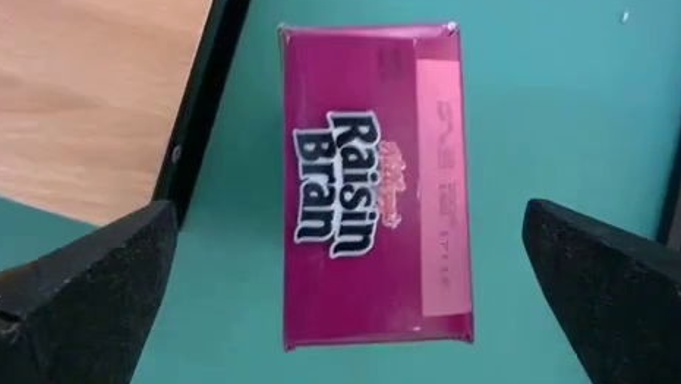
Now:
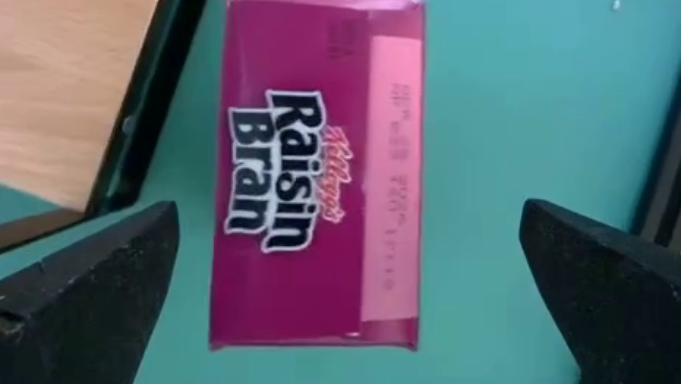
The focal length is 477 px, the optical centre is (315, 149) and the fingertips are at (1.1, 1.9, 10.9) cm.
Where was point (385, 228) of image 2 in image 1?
[438, 230]
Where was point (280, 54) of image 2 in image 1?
[336, 81]
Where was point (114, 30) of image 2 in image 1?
[162, 67]
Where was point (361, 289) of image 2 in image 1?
[420, 287]
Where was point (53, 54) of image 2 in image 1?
[108, 93]
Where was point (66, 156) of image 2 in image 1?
[122, 186]
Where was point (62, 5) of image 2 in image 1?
[111, 46]
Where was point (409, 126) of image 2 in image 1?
[453, 138]
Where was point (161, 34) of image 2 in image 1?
[200, 68]
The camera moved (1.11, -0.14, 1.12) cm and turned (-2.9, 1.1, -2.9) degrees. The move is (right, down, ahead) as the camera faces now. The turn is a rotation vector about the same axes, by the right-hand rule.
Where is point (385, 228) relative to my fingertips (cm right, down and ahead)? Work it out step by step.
Match in image 1: (438, 230)
Lens distortion: small
Without the rotation = (438, 230) rotated by (2.9, -1.1, 2.9) degrees = (424, 211)
Shift in x = 424 - 385 = 39 px
Pixels from centre = 424 - 315 = 109 px
Depth = (focal length * move right - pixels from centre * move ahead) / shift = (477 * 1.11 - 109 * 1.12) / 39 = (529.47 - 122.08) / 39 = 407.39 / 39 = 10.4 cm
Right of the camera = (x - centre x) * depth / focal length = (385 - 315) * 10.4 / 477 = 1.5 cm
Down from the camera = (y - centre y) * depth / focal length = (228 - 149) * 10.4 / 477 = 1.7 cm
Offset = (right, down, depth) - fingertips = (1.5, 1.7, 10.4) - (1.1, 1.9, 10.9) = (0.4, -0.2, -0.5) cm
If I closed now, would that point be between the fingertips? yes
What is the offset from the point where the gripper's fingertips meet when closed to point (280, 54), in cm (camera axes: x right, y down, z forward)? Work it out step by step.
Match in image 1: (336, 81)
Lens distortion: small
Without the rotation = (336, 81) rotated by (2.9, -1.1, 2.9) degrees = (331, 57)
Shift in x = 331 - 280 = 51 px
Pixels from centre = 331 - 315 = 16 px
Depth = (focal length * move right - pixels from centre * move ahead) / shift = (477 * 1.11 - 16 * 1.12) / 51 = (529.47 - 17.92) / 51 = 511.55 / 51 = 10.0 cm
Right of the camera = (x - centre x) * depth / focal length = (280 - 315) * 10.0 / 477 = -0.7 cm
Down from the camera = (y - centre y) * depth / focal length = (54 - 149) * 10.0 / 477 = -2.0 cm
Offset = (right, down, depth) - fingertips = (-0.7, -2.0, 10.0) - (1.1, 1.9, 10.9) = (-1.8, -3.9, -0.9) cm
If I closed now, would that point be between the fingertips? no
